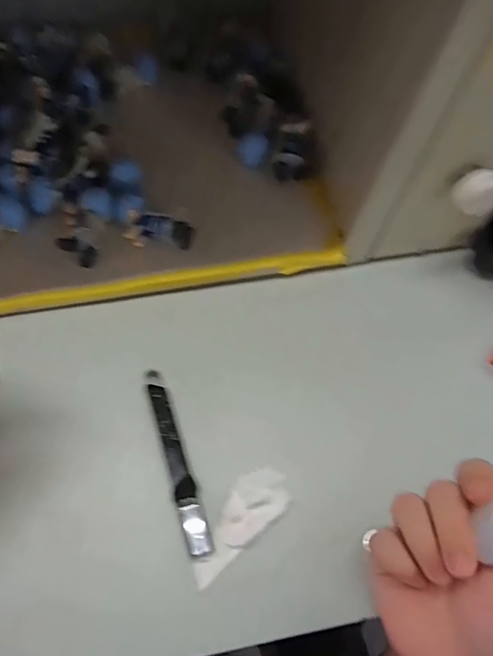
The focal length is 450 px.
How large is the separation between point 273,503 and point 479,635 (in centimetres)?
12.5

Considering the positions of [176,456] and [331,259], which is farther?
[331,259]

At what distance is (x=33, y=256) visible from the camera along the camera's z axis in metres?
0.36

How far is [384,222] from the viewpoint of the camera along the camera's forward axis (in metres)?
0.37

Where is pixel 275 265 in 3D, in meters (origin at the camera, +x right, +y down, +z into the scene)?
(0.018, -0.040, 0.374)

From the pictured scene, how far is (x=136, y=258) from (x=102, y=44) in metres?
0.21

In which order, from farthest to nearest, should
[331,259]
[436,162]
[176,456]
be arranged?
[331,259] → [436,162] → [176,456]

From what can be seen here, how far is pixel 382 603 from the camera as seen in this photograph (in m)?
0.25

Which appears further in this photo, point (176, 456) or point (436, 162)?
point (436, 162)

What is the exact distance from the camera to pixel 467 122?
31.1 cm

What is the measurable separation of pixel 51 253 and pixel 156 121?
16.7 cm

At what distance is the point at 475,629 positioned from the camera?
0.728 feet

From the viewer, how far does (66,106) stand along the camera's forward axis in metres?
0.42

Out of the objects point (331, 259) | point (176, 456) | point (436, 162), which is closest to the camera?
point (176, 456)

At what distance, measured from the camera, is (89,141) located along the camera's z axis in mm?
390

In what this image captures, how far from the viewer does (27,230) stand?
356mm

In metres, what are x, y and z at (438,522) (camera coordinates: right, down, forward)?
(0.096, 0.102, 0.229)

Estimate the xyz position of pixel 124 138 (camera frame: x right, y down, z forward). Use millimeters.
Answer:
(-108, -151, 416)

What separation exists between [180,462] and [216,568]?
7.1 cm

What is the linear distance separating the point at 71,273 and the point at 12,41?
234 mm

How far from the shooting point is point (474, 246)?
15.92 inches

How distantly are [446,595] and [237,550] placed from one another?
11.7 cm

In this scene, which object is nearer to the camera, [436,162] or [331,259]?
[436,162]
